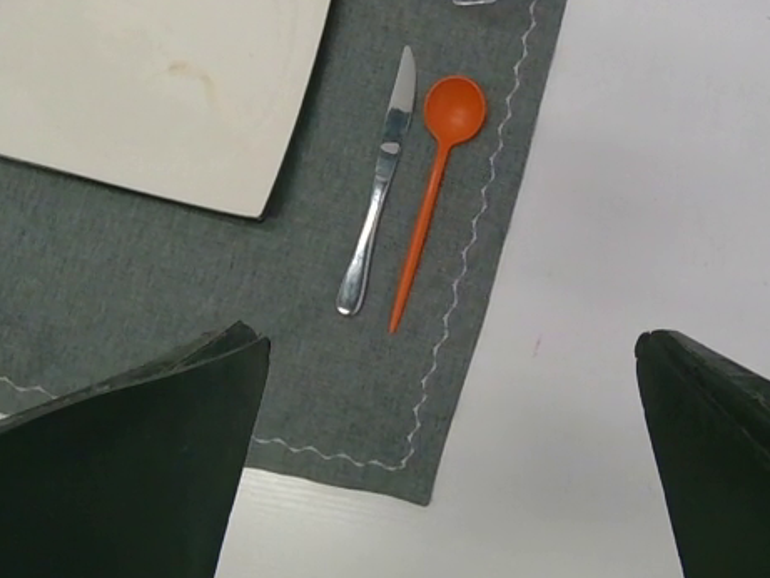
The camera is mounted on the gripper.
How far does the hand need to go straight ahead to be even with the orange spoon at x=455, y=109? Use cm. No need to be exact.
Approximately 28 cm.
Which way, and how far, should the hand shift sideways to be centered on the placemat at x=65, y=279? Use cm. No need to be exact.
26 cm left.
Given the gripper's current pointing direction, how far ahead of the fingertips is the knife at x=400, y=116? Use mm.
Approximately 279 mm.
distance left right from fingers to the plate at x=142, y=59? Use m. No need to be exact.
0.21 m left.
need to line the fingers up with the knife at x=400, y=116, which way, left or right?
Left.
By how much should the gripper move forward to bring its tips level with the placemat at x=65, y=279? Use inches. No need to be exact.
Approximately 7 in.
